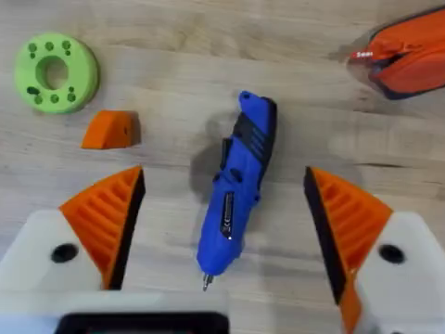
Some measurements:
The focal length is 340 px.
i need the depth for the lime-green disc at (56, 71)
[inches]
The lime-green disc at (56, 71) sits about 15.3in away.
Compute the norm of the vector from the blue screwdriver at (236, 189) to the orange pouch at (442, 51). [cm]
22.6cm
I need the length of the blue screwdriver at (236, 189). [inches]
around 7.8in
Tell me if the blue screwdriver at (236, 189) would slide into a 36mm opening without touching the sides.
No.
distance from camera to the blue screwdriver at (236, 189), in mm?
Depth: 357mm.
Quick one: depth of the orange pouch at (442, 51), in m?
I'd estimate 0.296m.
